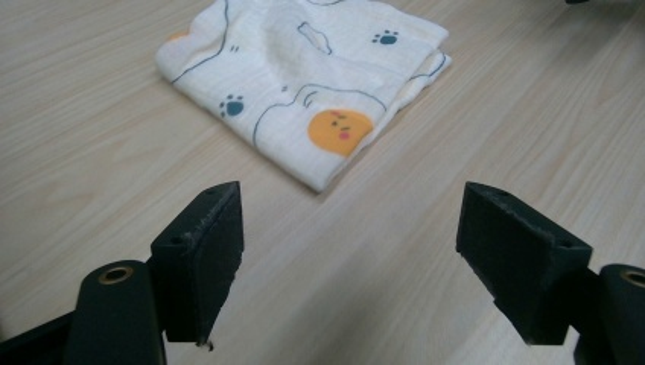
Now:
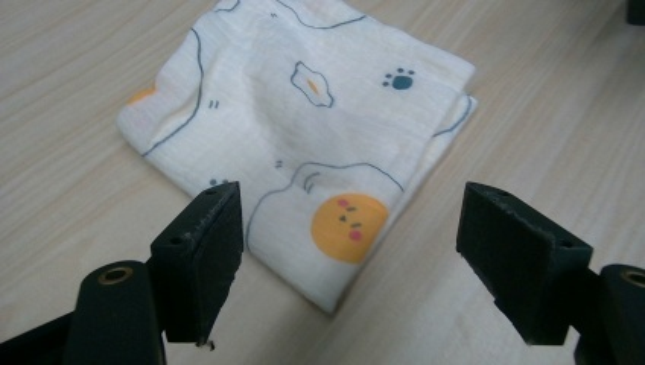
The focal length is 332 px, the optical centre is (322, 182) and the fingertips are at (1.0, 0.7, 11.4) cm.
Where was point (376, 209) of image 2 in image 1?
[363, 120]
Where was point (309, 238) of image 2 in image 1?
[306, 134]
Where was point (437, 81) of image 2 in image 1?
[416, 39]
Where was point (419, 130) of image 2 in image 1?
[400, 70]
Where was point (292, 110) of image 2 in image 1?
[297, 47]
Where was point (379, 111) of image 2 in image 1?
[369, 58]
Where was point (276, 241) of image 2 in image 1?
[278, 134]
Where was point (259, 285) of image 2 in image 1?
[261, 176]
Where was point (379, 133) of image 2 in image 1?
[368, 70]
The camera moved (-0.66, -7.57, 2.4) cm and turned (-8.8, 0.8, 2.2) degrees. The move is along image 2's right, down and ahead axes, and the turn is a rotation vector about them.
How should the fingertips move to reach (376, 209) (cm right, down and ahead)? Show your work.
Match in image 1: (363, 120)
Lens distortion: small
Without the rotation = (363, 120) rotated by (8.8, -0.8, -2.2) degrees = (356, 64)
Parallax in y = 64 − 209 = -145 px
Pixels from centre = 64 − 182 = -118 px
Depth = (focal length × move down − pixels from centre × move ahead) ÷ parallax = (332 × (-7.57) − (-118) × 2.4) ÷ (-145) = (-2513.24 − (-283.2)) ÷ (-145) = -2230.04 ÷ (-145) = 15.4 cm
Right of the camera = (x − centre x) × depth ÷ focal length = (376 − 322) × 15.4 ÷ 332 = 2.5 cm
Down from the camera = (y − centre y) × depth ÷ focal length = (209 − 182) × 15.4 ÷ 332 = 1.3 cm
Offset = (right, down, depth) − fingertips = (2.5, 1.3, 15.4) − (1.0, 0.7, 11.4) = (1.5, 0.6, 4.0) cm
Would the fingertips close on that exact spot? no
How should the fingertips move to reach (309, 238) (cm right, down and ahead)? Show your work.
Match in image 1: (306, 134)
Lens distortion: small
Without the rotation = (306, 134) rotated by (8.8, -0.8, -2.2) degrees = (298, 81)
Parallax in y = 81 − 238 = -157 px
Pixels from centre = 81 − 182 = -101 px
Depth = (focal length × move down − pixels from centre × move ahead) ÷ parallax = (332 × (-7.57) − (-101) × 2.4) ÷ (-157) = (-2513.24 − (-242.4)) ÷ (-157) = -2270.84 ÷ (-157) = 14.5 cm
Right of the camera = (x − centre x) × depth ÷ focal length = (309 − 322) × 14.5 ÷ 332 = -0.6 cm
Down from the camera = (y − centre y) × depth ÷ focal length = (238 − 182) × 14.5 ÷ 332 = 2.4 cm
Offset = (right, down, depth) − fingertips = (-0.6, 2.4, 14.5) − (1.0, 0.7, 11.4) = (-1.6, 1.7, 3.1) cm
Would the fingertips close on that exact spot? no
